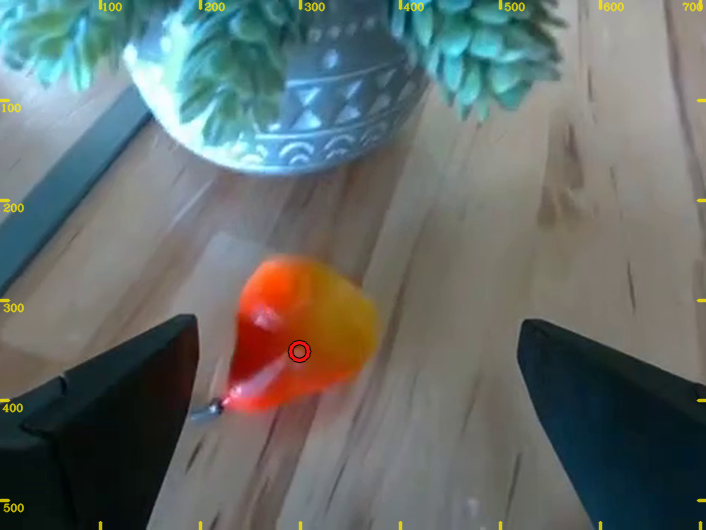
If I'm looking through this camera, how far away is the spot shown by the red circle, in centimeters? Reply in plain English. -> 9.4 cm from the camera.
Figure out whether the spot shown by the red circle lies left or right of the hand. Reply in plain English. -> I'd say left.
